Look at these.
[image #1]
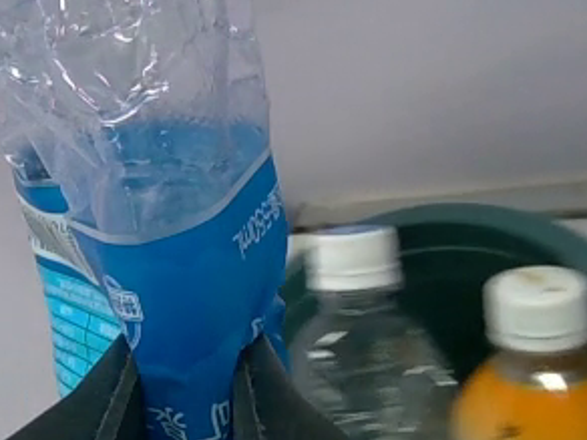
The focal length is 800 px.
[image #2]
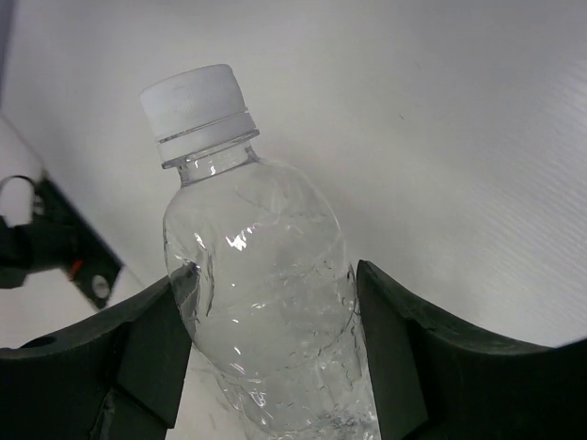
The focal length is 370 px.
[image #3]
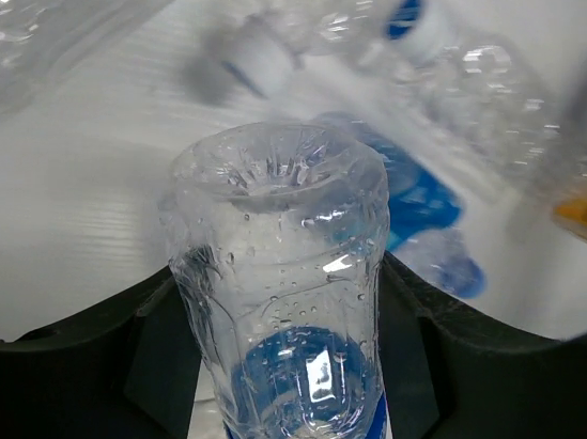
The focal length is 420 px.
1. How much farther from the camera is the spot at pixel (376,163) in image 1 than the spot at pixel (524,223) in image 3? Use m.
0.240
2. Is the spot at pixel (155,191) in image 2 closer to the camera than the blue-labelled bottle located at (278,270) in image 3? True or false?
False
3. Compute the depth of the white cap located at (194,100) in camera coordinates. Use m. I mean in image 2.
0.111
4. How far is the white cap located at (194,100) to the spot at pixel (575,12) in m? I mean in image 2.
0.213
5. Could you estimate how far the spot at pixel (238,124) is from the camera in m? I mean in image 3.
0.225
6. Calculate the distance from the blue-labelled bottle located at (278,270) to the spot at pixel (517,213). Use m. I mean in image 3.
0.335
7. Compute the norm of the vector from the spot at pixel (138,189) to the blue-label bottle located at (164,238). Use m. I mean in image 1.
0.008
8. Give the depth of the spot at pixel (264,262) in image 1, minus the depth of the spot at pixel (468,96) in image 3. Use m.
-0.172
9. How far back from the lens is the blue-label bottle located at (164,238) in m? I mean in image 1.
0.112
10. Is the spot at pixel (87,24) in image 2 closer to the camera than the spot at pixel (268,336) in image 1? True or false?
False
